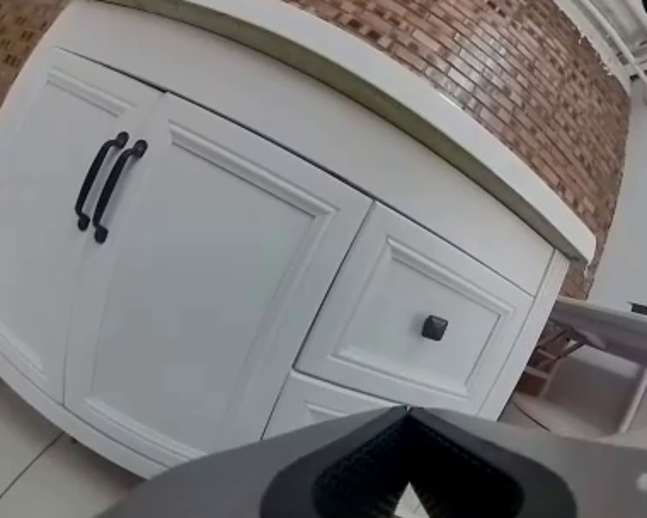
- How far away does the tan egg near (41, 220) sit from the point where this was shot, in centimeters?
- This photo doesn't show any tan egg.
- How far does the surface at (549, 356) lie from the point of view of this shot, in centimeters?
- Depth: 75.9 centimetres.
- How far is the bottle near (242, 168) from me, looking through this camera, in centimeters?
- No bottle in view, so I can't say.
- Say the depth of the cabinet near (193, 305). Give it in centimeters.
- 31.1 centimetres or so.
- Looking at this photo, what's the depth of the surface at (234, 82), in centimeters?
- Depth: 29.9 centimetres.
